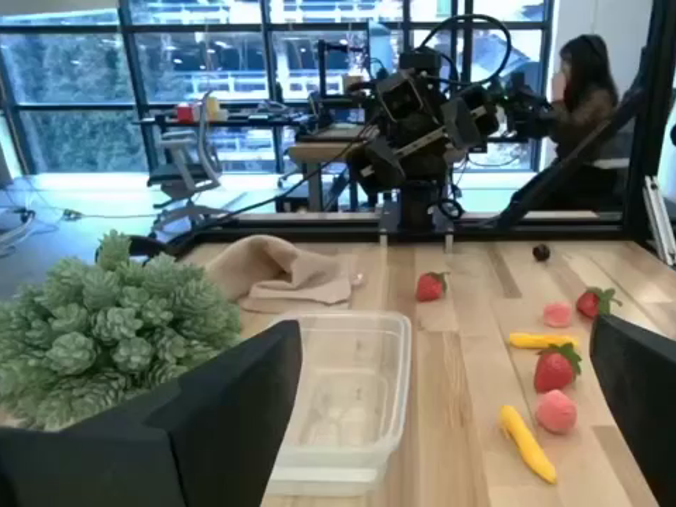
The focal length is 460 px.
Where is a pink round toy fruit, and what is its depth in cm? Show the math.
Pixel: (555, 414)
Edges: (542, 425), (569, 398)
Span in the image = sqrt((569 - 542)**2 + (425 - 398)**2) = 38 px
Real span ~ 2.8 cm
Depth = focal length * real span / span in the image = 460 * 2.8 / 38 = 33.9 cm
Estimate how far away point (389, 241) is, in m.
0.762
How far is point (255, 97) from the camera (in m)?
4.240
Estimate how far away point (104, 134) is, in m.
4.336
